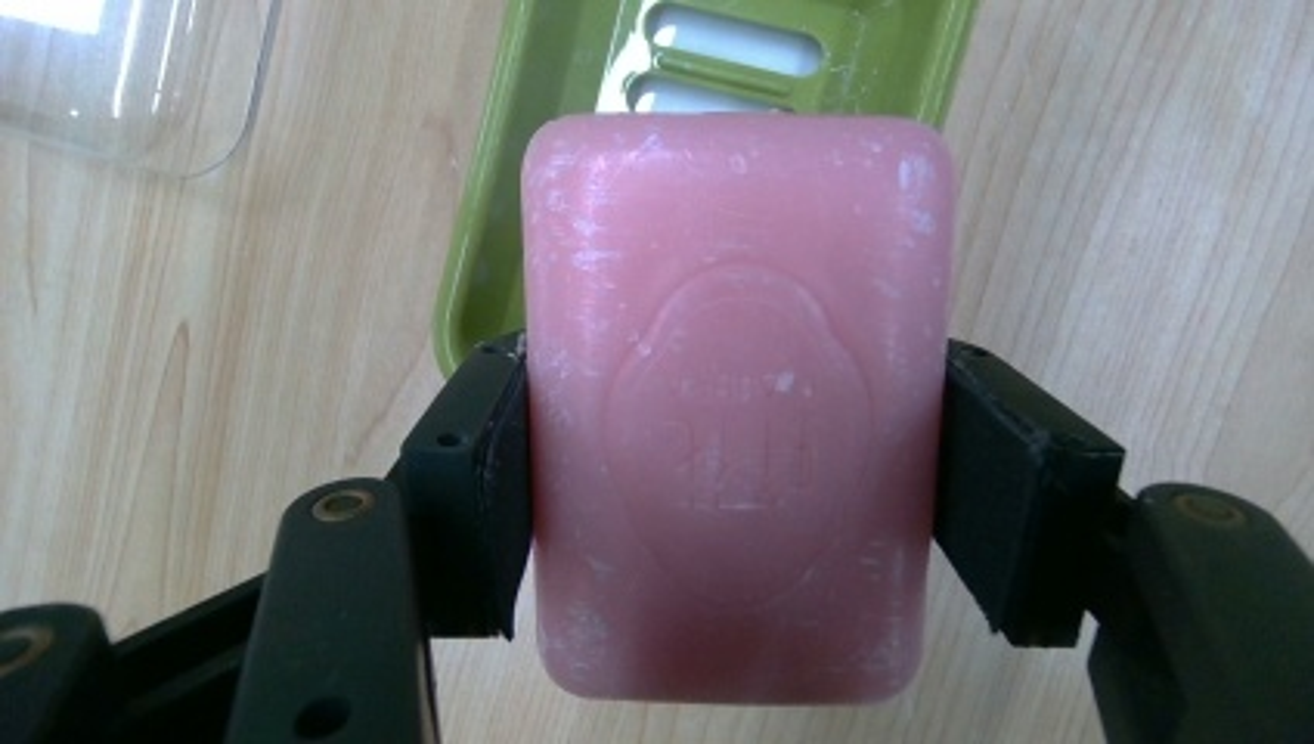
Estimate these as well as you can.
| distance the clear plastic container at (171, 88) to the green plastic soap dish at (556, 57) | 11.5 centimeters |
